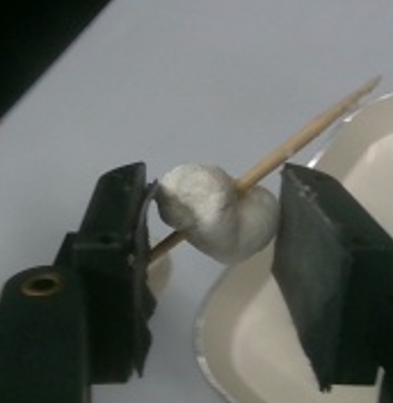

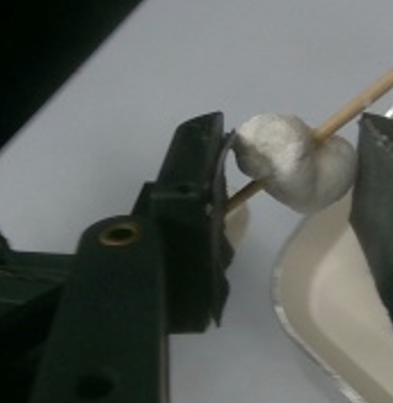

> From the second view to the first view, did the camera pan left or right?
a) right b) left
a) right
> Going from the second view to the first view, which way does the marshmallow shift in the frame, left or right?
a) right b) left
b) left
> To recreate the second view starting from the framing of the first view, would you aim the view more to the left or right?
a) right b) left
b) left
